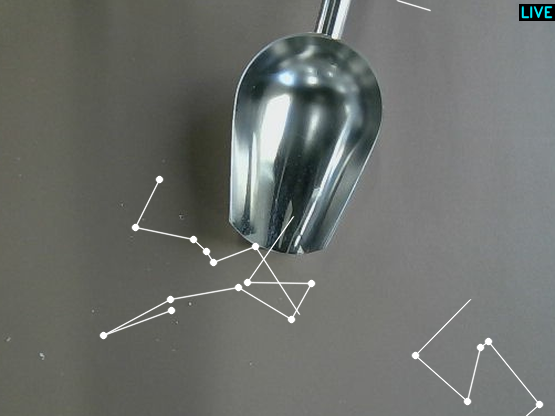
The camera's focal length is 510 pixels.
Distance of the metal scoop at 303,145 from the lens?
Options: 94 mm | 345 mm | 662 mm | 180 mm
345 mm
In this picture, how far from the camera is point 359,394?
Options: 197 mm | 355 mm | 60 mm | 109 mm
355 mm
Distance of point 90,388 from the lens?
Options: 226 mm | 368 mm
368 mm
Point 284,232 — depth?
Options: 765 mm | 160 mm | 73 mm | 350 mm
350 mm
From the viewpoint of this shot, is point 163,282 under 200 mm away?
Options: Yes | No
No
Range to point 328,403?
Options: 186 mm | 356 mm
356 mm
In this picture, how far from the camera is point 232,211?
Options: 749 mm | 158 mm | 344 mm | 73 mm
344 mm
